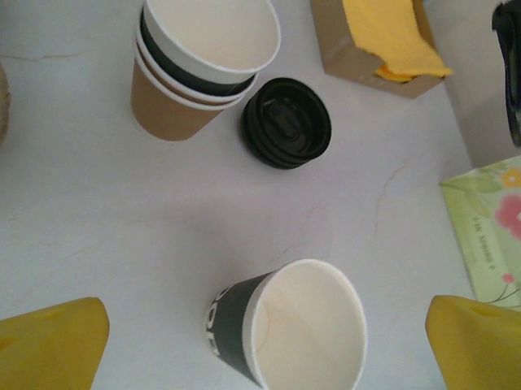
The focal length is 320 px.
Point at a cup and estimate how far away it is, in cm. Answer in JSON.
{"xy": [288, 327], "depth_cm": 27.4}
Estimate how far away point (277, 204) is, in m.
0.34
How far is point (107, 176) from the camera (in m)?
0.26
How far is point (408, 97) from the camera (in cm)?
53.8
